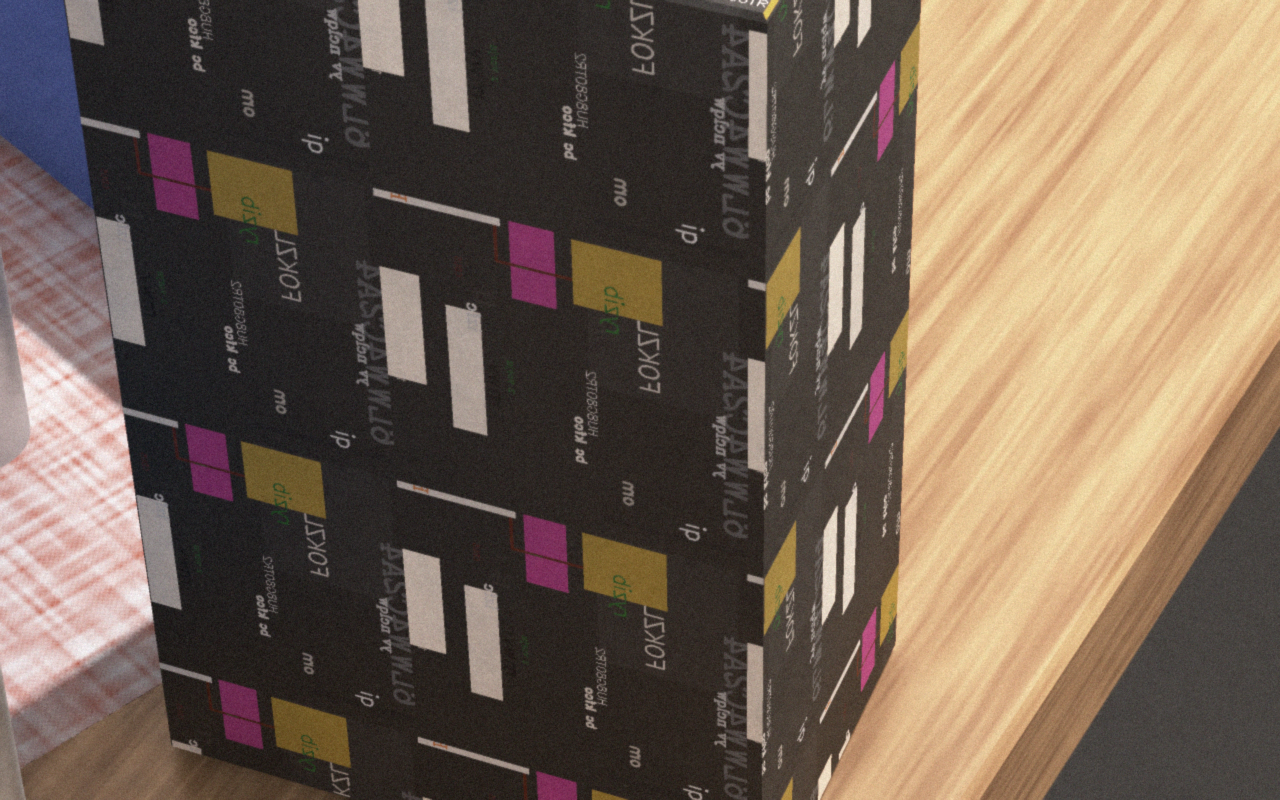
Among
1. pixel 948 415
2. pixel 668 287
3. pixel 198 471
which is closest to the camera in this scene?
pixel 668 287

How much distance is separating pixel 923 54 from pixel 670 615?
0.728 feet

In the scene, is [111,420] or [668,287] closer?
[668,287]

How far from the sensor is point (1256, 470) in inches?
77.07

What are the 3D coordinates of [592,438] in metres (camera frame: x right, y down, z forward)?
(-0.006, 0.005, 0.512)

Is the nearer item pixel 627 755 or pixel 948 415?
pixel 627 755

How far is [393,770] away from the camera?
0.575 metres

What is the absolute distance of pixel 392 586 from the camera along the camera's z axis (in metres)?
0.548

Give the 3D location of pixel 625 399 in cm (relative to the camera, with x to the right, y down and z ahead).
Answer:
(-0.2, 0.0, 50.5)

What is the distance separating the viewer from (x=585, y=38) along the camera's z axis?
0.467m

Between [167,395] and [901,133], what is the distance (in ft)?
0.360

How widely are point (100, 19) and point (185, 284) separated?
44 mm

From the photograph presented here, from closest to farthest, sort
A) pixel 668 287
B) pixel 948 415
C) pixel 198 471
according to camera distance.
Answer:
pixel 668 287
pixel 198 471
pixel 948 415

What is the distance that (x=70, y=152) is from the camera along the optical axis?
68.7cm

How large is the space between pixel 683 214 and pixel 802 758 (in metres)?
0.115

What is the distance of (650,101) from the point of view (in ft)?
1.541

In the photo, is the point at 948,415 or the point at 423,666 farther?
the point at 948,415

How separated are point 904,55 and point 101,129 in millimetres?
109

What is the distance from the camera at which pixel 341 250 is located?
1.665 ft

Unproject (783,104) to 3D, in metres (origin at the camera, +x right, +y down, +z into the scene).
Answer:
(0.018, -0.036, 0.470)

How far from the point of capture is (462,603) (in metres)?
0.544

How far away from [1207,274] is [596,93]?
0.228 metres

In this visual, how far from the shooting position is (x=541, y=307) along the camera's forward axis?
500 millimetres
